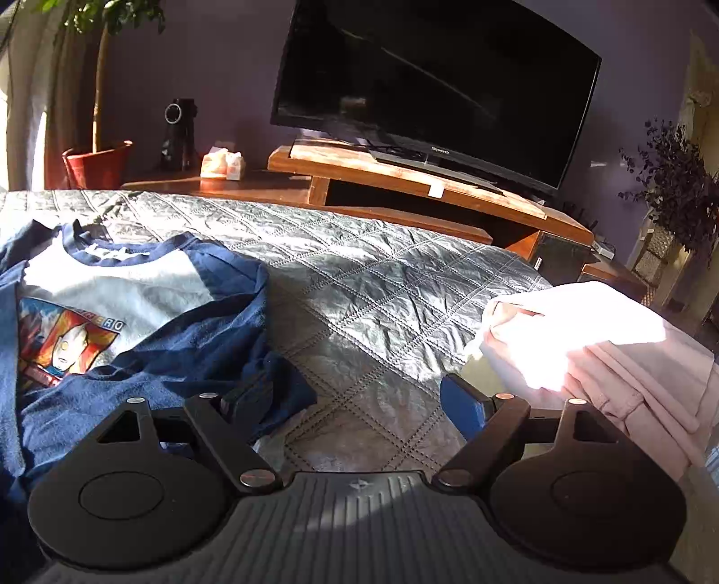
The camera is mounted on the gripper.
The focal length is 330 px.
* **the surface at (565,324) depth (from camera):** 6.1 in.
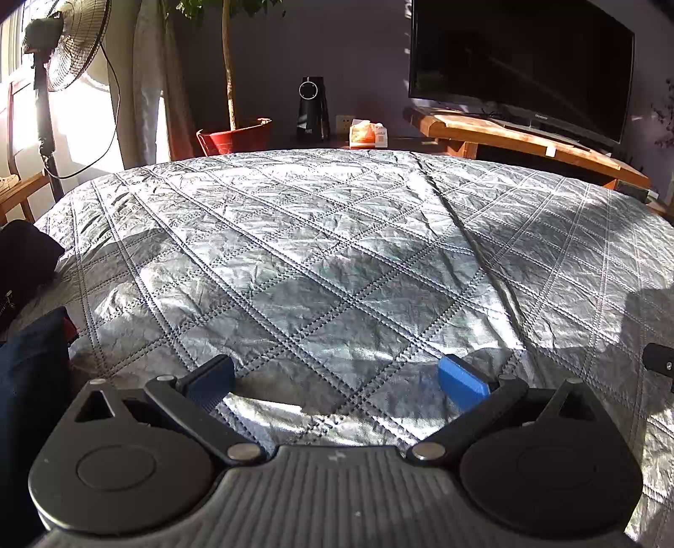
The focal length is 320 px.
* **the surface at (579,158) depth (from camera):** 32.2 in.
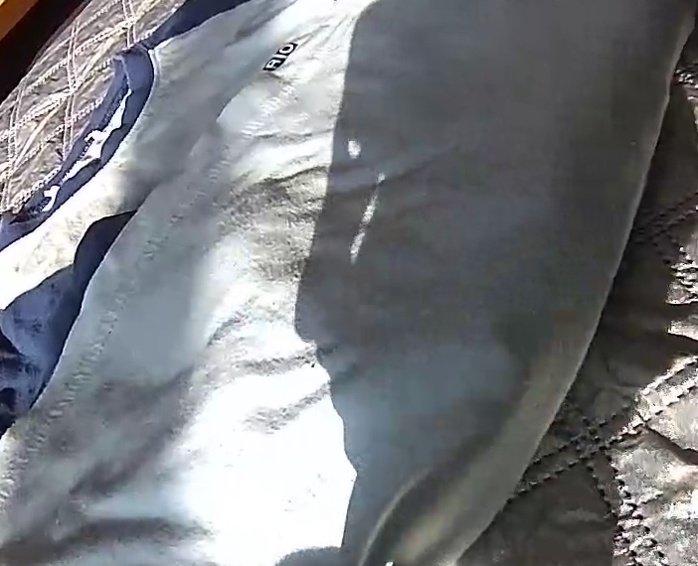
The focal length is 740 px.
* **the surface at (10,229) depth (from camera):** 13.8 in.
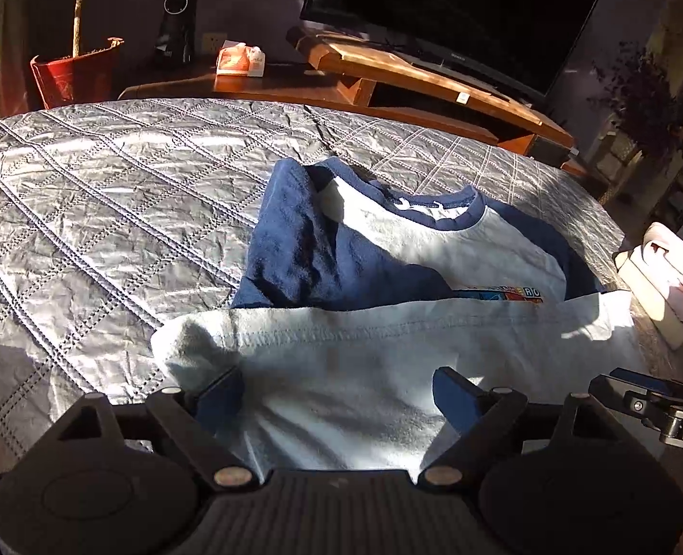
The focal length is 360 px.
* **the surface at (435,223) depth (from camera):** 12.0 in.
